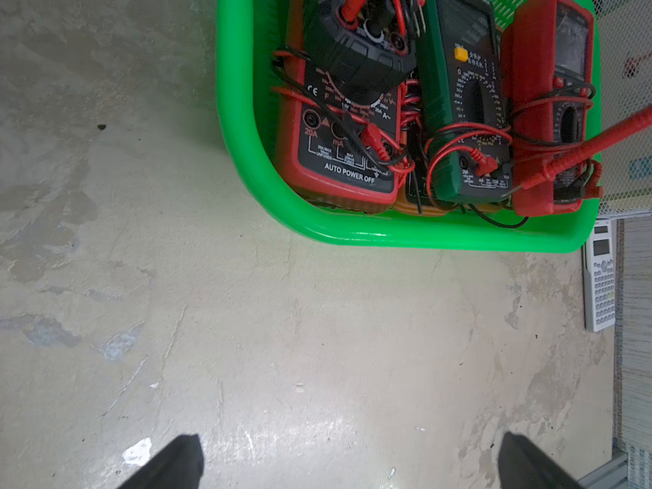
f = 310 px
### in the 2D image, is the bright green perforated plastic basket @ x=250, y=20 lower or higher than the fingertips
higher

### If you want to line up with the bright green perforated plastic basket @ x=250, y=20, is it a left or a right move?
left

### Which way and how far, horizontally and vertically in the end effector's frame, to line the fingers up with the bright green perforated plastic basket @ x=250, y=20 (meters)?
left: 0.05 meters, up: 0.12 meters

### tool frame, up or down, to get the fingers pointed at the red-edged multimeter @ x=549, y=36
up

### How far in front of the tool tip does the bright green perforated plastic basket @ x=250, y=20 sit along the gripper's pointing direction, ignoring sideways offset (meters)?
~0.12 meters

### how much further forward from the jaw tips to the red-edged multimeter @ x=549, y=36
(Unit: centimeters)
~25 centimeters

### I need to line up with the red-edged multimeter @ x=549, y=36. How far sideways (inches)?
right: 6 inches

